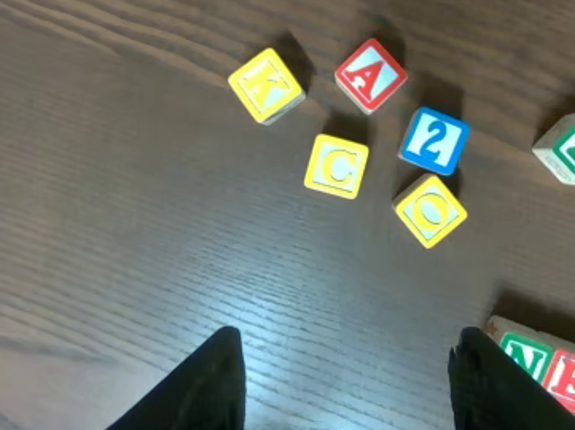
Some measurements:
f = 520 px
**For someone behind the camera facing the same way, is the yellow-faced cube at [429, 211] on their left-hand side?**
no

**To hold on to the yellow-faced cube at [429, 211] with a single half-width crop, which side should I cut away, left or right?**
left

